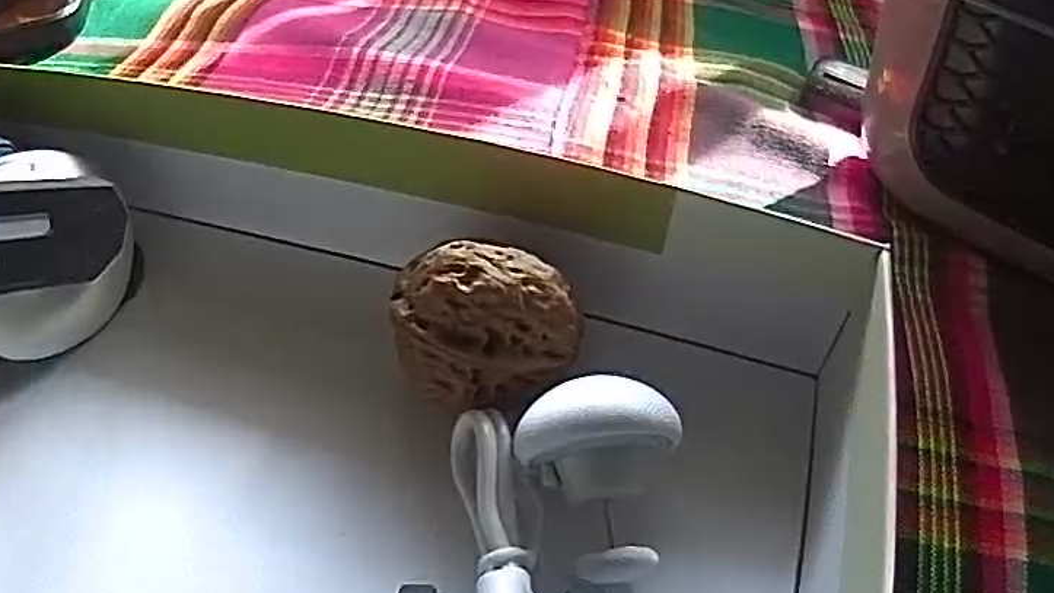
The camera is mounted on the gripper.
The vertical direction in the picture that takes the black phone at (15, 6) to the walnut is down.
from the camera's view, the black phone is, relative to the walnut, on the left.
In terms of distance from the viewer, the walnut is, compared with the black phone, closer.
